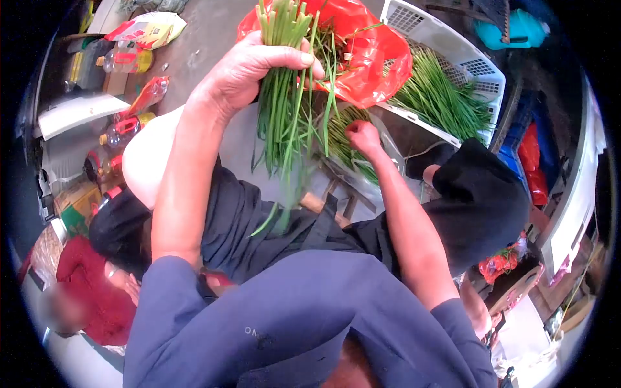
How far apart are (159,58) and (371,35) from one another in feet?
2.532

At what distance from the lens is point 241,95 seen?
0.189 m

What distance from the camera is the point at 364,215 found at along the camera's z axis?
66.0cm

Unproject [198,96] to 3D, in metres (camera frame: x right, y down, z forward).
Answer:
(-0.112, -0.104, 0.159)

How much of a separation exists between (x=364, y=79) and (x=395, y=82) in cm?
7.5

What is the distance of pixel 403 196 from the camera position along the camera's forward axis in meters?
0.323

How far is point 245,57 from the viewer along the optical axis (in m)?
0.145

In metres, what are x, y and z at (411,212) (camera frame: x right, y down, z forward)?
(0.173, 0.022, 0.303)

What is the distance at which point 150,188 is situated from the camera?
234 millimetres

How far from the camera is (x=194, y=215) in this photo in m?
0.224

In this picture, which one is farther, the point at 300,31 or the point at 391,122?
the point at 391,122

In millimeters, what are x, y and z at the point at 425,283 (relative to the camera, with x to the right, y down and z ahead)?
(163, 119, 226)

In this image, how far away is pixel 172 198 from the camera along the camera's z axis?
0.630ft

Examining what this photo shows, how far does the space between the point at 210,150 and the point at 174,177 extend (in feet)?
0.178

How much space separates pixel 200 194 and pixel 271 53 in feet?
0.603

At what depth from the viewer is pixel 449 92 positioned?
1.443ft

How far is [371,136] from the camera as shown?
1.350ft

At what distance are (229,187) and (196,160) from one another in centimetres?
12.1

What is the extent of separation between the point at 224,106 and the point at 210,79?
37 millimetres
